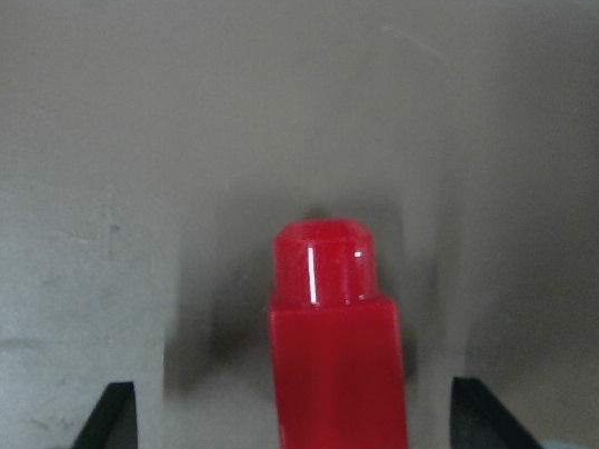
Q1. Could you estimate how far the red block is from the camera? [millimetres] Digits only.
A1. 124

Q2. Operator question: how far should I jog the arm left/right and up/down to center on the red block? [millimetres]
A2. right: 8, up: 31

